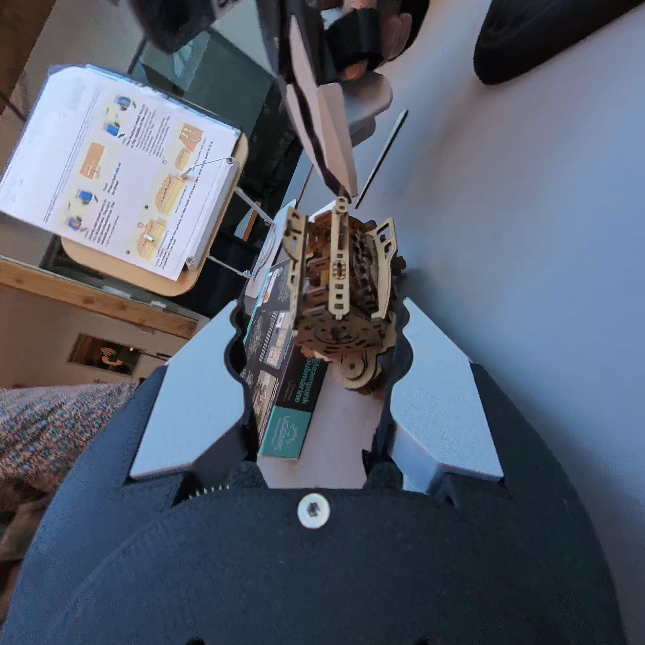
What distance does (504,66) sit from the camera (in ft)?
0.545

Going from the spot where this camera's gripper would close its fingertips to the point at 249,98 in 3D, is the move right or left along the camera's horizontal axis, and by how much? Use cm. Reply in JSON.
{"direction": "left", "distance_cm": 109.3}

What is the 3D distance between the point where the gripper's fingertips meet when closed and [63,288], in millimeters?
2972

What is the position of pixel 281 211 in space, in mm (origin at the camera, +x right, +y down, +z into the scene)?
(-101, -269, 658)

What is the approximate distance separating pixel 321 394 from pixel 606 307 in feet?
0.599

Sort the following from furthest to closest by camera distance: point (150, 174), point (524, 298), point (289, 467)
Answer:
point (150, 174) → point (289, 467) → point (524, 298)

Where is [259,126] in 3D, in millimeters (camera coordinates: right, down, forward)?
(-989, -3057, 4227)

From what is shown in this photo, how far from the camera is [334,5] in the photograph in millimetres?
180

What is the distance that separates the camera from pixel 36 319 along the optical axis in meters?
3.589

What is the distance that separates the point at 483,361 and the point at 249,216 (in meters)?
1.904

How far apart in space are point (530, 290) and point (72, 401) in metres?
1.129

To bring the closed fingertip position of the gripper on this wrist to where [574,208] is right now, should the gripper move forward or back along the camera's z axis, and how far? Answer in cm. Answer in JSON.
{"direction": "back", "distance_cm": 3.7}

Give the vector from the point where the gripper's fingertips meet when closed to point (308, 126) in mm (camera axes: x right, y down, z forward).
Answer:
(-10, -135, 54)

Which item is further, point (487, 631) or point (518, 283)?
point (518, 283)

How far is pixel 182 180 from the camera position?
48.4 cm

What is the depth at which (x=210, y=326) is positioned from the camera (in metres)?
0.109

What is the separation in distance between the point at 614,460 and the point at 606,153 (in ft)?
0.392

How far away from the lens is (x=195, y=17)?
0.180 m

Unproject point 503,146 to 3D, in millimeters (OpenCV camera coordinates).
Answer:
(106, -103, 158)

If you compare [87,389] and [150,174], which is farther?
[87,389]

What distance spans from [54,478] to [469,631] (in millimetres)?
1125

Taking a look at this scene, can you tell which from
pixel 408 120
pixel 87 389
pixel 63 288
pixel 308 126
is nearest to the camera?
pixel 308 126

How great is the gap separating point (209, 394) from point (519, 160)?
7.46 inches

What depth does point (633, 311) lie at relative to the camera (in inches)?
3.56

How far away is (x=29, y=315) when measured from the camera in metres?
3.554

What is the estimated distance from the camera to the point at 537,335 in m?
0.112

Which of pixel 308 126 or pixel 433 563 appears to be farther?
pixel 308 126
